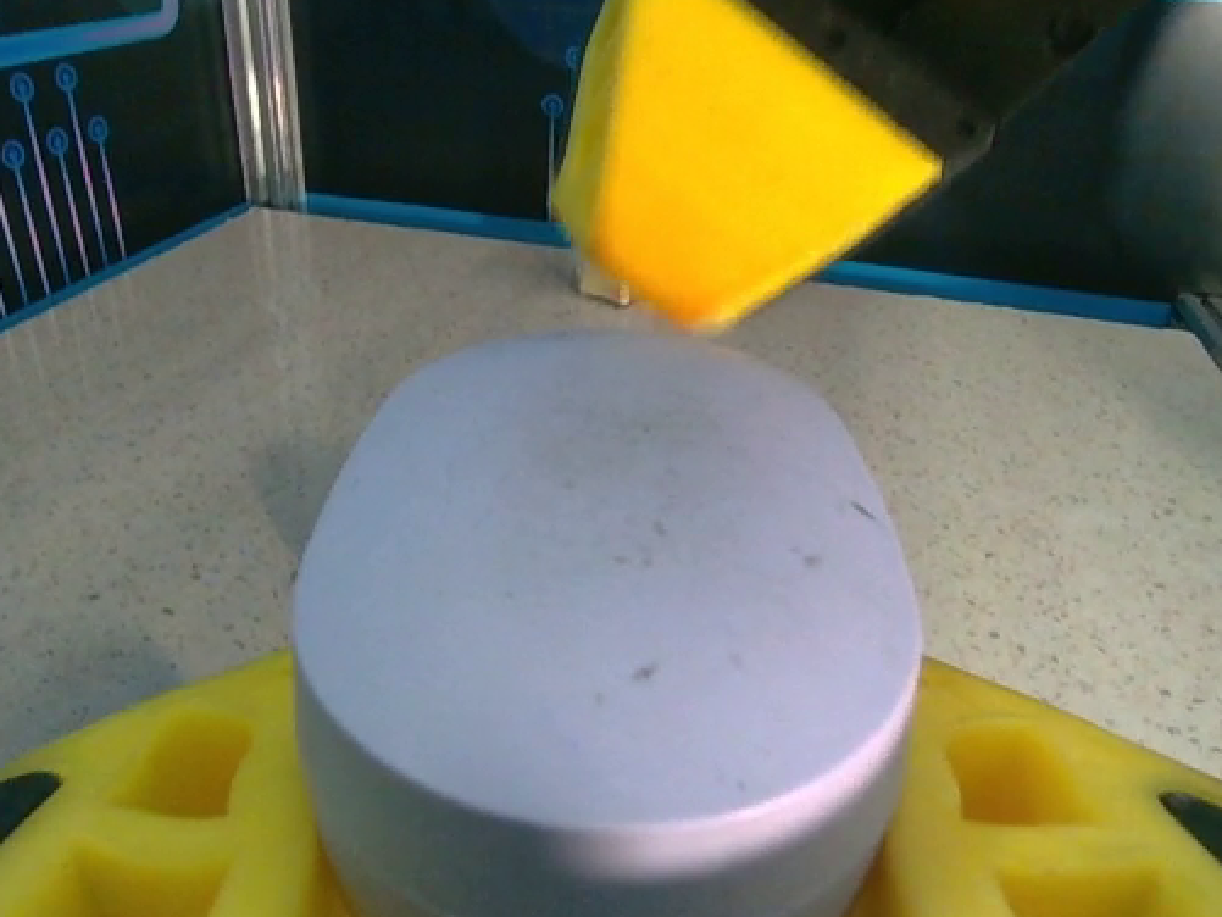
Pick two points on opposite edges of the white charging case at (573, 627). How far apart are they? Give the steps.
Real size ≈ 3.5 cm
Opposite edges: (293, 627), (918, 627)
Size in the image = 918 − 293 = 625 px
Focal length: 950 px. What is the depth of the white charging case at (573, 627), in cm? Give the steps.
Distance from the camera = focal length × real size ÷ size in the image = 950 × 3.5 ÷ 625 = 5.3 cm
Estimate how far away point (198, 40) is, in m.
0.74
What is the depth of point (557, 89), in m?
0.75
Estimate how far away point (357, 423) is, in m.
0.48
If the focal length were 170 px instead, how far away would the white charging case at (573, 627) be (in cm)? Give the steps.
Distance from the camera = focal length × real size ÷ size in the image = 170 × 3.5 ÷ 625 = 1.0 cm
